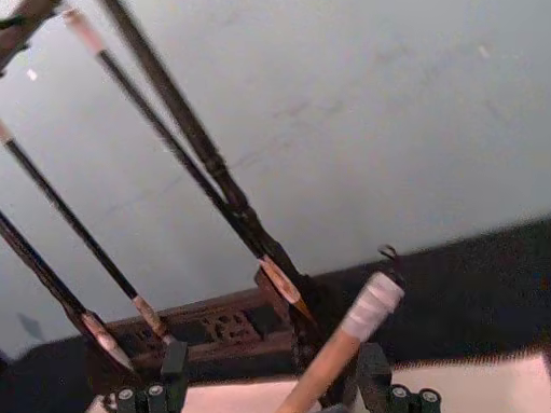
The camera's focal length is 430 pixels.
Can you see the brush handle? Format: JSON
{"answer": true}
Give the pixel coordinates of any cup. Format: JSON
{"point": null}
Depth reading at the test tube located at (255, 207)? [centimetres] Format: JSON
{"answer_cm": null}
